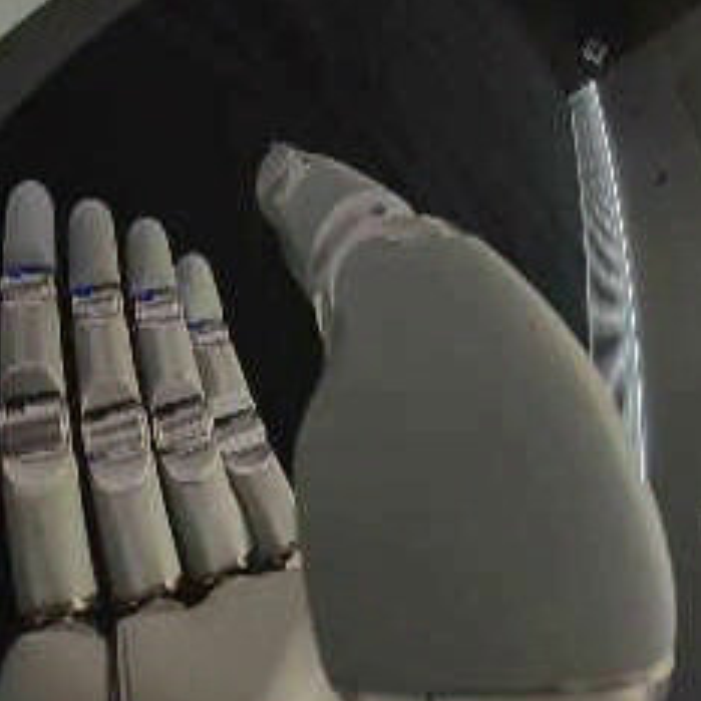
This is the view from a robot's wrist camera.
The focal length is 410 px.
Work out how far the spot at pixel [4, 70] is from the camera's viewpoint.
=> 18.6 cm
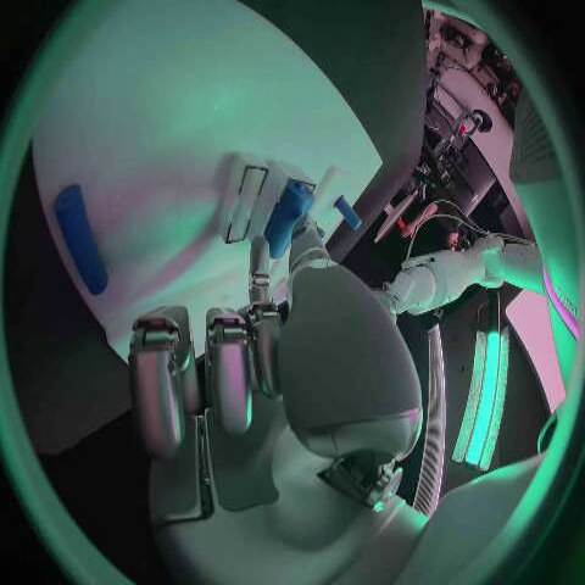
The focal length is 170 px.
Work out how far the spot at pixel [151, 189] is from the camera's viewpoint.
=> 6.4 cm
